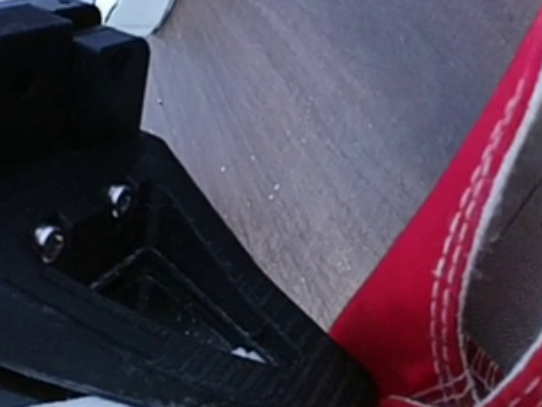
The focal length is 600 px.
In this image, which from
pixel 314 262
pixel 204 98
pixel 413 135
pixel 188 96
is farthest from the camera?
pixel 188 96

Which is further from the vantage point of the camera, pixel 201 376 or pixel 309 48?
pixel 309 48

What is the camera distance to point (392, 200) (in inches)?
6.94

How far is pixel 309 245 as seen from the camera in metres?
0.216

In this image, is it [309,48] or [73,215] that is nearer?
[73,215]

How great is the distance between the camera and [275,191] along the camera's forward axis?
24.3 centimetres

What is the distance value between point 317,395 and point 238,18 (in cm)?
24.3

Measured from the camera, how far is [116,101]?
5.02 inches

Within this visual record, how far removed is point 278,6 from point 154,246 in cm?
16.7

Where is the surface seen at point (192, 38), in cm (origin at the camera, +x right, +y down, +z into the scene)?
(-5.1, -10.4, 36.8)

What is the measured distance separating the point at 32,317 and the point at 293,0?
199 mm

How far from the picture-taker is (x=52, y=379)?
9.5 cm

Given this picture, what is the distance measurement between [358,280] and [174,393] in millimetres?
103

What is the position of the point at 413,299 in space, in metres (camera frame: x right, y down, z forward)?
(0.024, 0.017, 0.102)

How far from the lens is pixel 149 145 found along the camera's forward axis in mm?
135

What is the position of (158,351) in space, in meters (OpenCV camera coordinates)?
(-0.018, 0.024, 0.094)

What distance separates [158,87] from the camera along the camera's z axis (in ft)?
1.389

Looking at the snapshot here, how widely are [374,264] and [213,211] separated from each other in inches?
2.77

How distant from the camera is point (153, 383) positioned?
92 millimetres

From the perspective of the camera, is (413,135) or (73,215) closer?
(73,215)

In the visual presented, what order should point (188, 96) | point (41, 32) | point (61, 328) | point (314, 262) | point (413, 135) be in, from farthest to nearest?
point (188, 96)
point (314, 262)
point (413, 135)
point (41, 32)
point (61, 328)

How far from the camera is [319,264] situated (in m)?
0.208
